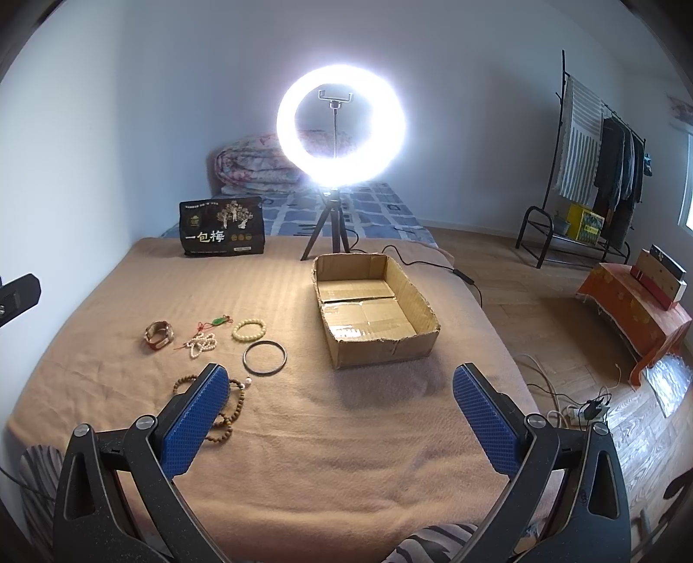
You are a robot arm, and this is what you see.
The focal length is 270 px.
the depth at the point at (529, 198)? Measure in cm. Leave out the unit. 174.1
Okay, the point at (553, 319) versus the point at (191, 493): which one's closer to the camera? point at (191, 493)
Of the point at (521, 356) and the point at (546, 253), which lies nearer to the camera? point at (521, 356)
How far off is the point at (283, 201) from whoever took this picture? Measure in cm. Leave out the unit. 116.6
